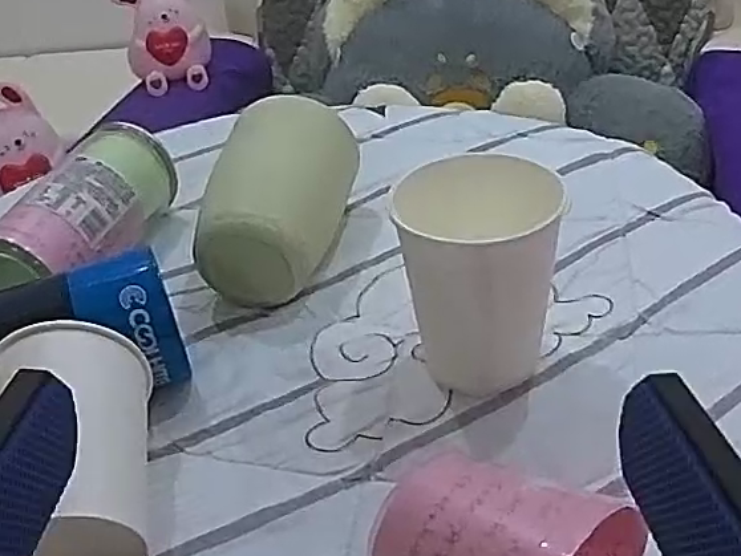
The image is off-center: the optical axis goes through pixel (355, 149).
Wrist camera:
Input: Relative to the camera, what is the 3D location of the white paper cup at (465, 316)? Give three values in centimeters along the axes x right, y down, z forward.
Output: (4.6, 5.7, 31.0)
